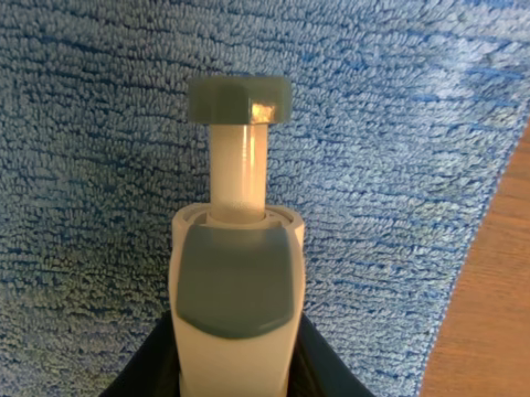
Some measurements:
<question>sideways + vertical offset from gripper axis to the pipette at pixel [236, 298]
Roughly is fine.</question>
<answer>Right by 4 millimetres / up by 30 millimetres.</answer>
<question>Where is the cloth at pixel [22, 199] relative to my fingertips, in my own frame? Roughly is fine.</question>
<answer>Left by 59 millimetres / up by 30 millimetres / forward by 17 millimetres.</answer>
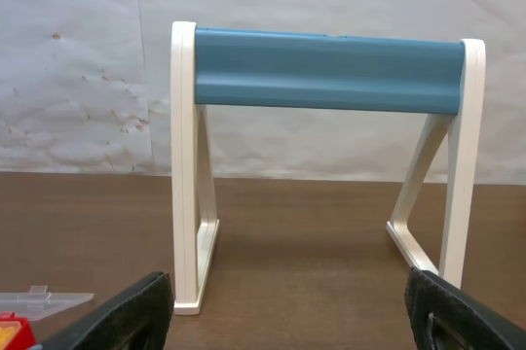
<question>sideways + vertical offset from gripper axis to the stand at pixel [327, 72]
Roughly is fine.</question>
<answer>Right by 31 millimetres / up by 17 millimetres.</answer>
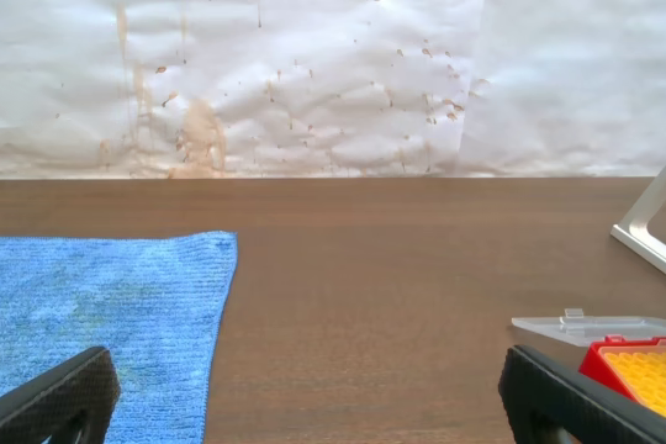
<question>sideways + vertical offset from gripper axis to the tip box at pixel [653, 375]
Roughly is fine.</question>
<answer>Right by 232 millimetres / down by 138 millimetres.</answer>
